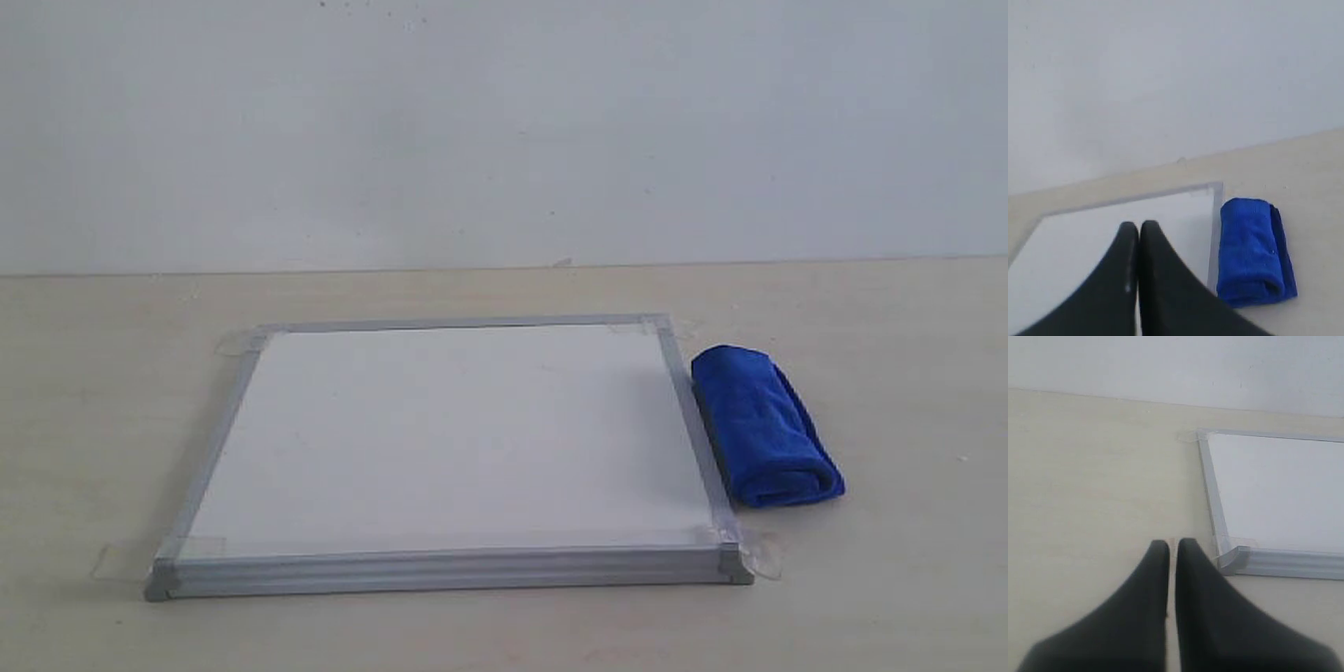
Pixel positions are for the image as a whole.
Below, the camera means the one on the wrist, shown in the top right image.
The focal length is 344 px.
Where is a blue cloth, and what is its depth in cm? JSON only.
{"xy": [1254, 252], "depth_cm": 40.6}
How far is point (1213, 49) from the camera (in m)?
0.578
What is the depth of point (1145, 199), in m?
0.655
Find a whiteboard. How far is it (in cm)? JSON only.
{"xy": [1094, 239], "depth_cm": 61.1}
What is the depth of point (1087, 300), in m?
0.070
